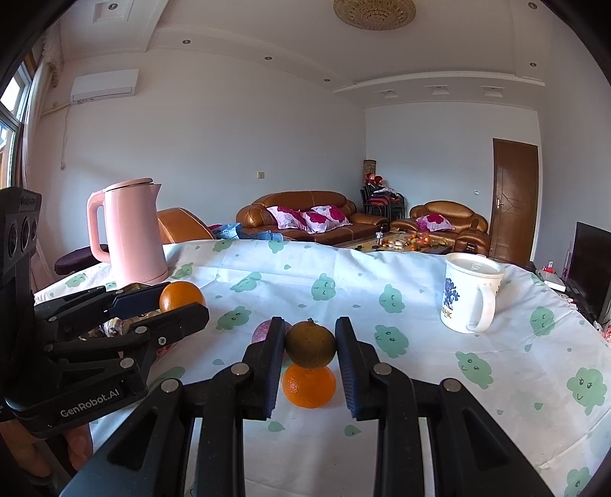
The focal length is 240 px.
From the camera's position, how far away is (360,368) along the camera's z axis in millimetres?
80

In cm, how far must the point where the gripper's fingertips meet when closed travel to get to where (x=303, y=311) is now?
22.5

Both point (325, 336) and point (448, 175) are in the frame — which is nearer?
point (325, 336)

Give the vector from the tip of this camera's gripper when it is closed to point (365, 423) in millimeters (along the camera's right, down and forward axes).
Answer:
(47, 100, 32)

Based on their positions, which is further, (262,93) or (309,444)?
(262,93)

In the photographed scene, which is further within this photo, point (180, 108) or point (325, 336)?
point (180, 108)

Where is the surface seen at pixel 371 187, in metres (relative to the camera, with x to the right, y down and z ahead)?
(1.168, -1.407, 4.066)

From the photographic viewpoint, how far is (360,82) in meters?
3.075

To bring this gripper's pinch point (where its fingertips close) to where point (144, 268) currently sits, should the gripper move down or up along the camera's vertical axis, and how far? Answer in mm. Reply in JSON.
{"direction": "up", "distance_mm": 25}

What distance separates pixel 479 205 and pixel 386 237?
95.73 inches

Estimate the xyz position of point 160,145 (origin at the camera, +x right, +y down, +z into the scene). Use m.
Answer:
(-1.602, -1.274, 1.925)

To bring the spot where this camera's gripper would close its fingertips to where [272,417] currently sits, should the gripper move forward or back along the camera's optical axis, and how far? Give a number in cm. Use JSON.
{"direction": "forward", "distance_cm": 4.1}

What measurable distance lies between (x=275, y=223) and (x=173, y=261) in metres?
2.142

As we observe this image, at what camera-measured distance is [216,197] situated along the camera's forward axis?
257.0 cm

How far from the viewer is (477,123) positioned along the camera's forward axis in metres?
2.683

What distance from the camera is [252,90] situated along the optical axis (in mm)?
2465

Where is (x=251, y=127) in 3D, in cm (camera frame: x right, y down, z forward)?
(-74.6, -177.8, 263.9)

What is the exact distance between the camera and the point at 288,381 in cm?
17.9

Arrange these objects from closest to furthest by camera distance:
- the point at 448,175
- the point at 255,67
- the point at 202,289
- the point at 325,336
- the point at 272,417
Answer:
1. the point at 325,336
2. the point at 272,417
3. the point at 202,289
4. the point at 255,67
5. the point at 448,175

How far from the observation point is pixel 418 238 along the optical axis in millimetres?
2013

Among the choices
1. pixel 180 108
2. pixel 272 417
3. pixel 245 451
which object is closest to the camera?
pixel 245 451

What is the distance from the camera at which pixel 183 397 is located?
6.3 cm

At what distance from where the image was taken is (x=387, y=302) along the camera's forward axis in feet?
1.224

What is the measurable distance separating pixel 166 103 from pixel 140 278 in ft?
8.535

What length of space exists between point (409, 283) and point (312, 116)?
3.769 m

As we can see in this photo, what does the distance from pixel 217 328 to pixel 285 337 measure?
0.724ft

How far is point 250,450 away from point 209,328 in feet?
0.636
